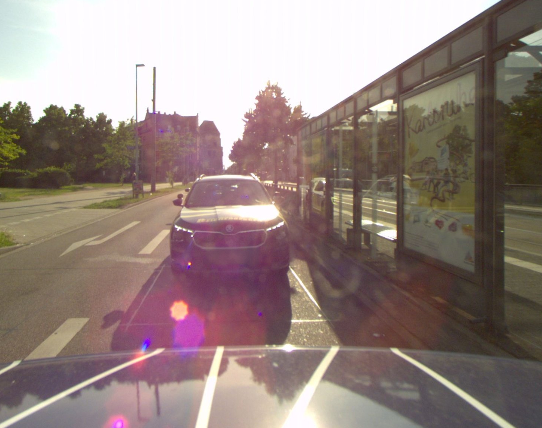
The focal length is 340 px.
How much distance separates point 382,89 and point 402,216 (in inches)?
65.0

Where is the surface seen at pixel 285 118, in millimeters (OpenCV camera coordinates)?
(607, -4637, 16320)

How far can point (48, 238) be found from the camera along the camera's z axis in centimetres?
850

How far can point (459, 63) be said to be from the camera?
3.16 meters

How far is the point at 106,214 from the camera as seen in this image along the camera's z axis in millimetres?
13687

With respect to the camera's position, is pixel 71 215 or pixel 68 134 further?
pixel 68 134

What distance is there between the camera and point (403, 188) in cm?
414

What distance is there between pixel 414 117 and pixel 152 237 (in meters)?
7.19

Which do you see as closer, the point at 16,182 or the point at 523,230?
the point at 523,230

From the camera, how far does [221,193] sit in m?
5.86

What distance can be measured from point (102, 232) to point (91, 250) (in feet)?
7.60

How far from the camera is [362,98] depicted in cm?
511

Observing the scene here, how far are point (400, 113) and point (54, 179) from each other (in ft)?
117

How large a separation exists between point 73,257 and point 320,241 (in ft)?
16.9

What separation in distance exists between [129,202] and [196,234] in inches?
616

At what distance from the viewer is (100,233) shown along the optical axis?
953 cm

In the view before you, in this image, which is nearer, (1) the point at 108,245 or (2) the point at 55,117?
(1) the point at 108,245

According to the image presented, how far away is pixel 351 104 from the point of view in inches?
217

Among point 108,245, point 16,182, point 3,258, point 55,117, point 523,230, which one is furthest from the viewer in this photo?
point 55,117

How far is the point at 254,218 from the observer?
519 centimetres

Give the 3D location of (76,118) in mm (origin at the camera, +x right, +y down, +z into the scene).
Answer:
(-31786, -15380, 49662)

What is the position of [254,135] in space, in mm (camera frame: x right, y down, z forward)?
(-931, -4095, 17206)

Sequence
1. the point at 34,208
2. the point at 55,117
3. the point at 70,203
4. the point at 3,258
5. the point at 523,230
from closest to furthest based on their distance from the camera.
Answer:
the point at 3,258, the point at 523,230, the point at 34,208, the point at 70,203, the point at 55,117
